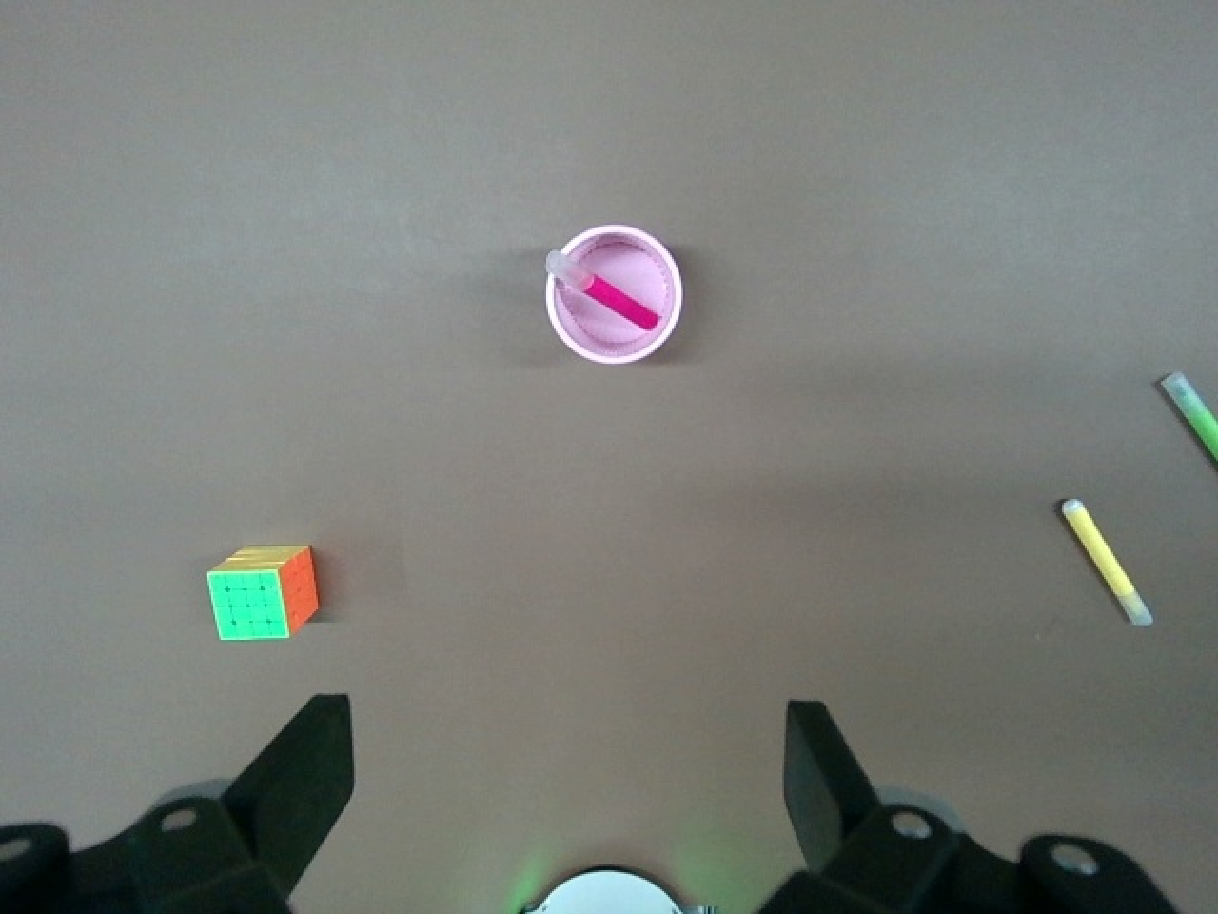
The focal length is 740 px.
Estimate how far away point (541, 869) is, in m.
0.706
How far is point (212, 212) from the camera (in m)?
0.571
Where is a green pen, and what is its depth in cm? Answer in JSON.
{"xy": [1190, 404], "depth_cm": 58.1}
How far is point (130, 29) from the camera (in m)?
0.542
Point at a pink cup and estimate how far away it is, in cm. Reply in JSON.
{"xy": [623, 256], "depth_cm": 56.5}
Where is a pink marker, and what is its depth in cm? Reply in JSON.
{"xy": [560, 265], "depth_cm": 47.2}
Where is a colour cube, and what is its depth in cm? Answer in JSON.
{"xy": [263, 589], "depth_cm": 58.1}
